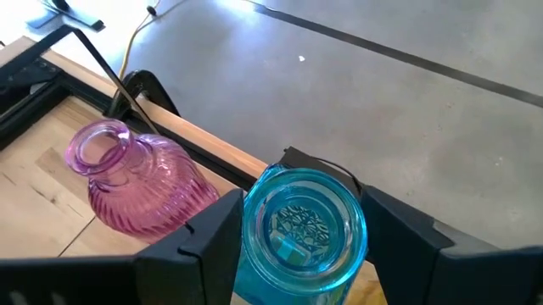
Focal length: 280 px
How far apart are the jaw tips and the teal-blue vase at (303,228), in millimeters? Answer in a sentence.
The straight-line distance between the gripper tips and the teal-blue vase at (303,228) is 11 millimeters.

